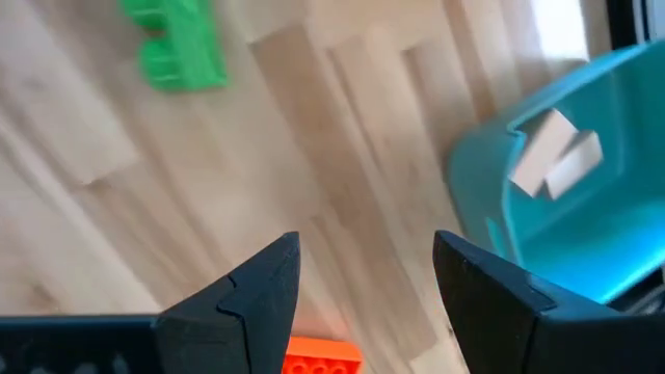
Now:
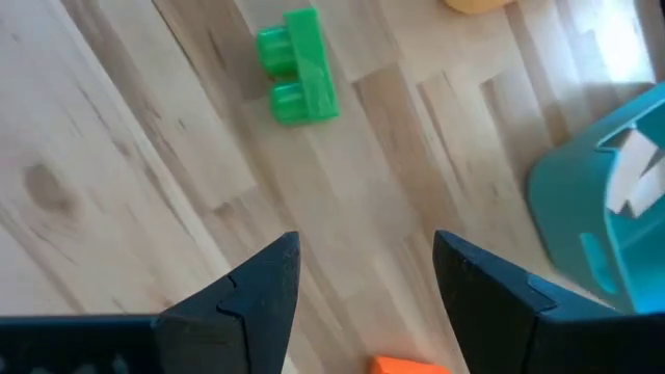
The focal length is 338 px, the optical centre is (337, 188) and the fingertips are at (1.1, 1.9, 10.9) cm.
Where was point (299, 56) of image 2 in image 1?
[168, 7]
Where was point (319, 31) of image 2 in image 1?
out of view
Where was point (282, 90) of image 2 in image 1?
[151, 49]
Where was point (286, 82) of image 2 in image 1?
[154, 39]
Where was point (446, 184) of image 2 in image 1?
[360, 161]
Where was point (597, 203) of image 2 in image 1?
[497, 188]
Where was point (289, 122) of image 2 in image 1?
[164, 87]
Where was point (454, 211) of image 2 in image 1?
[369, 190]
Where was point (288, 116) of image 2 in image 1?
[162, 81]
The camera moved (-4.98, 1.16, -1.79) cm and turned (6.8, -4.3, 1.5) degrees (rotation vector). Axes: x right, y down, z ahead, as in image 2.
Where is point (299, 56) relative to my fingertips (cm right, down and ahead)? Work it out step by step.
Same point in image 1: (168, 7)
Lens distortion: small
Corrected for the turn = (168, 7) rotated by (-6.8, 4.3, -1.5) degrees = (203, 64)
Parallax in x = 203 - 299 = -96 px
Pixels from centre = 203 - 337 = -134 px
Depth = (focal length * move right - pixels from centre * move ahead) / parallax = (338 * (-4.98) - (-134) * (-1.79)) / (-96) = (-1683.24 - 239.86) / (-96) = -1923.1 / (-96) = 20.0 cm
Right of the camera = (x - centre x) * depth / focal length = (299 - 337) * 20.0 / 338 = -2.2 cm
Down from the camera = (y - centre y) * depth / focal length = (56 - 188) * 20.0 / 338 = -7.8 cm
From the fingertips = (right, down, depth) - fingertips = (-2.2, -7.8, 20.0) - (1.1, 1.9, 10.9) = (-3.3, -9.7, 9.1) cm
If I closed now, would that point be between the fingertips? no
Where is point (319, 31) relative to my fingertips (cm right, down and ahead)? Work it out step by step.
Same point in image 1: out of view, so can't triangulate
Estimated depth ~ 19.3 cm
Right of the camera = (x - centre x) * depth / focal length = (319 - 337) * 19.3 / 338 = -1.0 cm
Down from the camera = (y - centre y) * depth / focal length = (31 - 188) * 19.3 / 338 = -9.0 cm
From the fingertips = (right, down, depth) - fingertips = (-1.0, -9.0, 19.3) - (1.1, 1.9, 10.9) = (-2.1, -10.9, 8.4) cm
If I closed now, would that point be between the fingertips? no
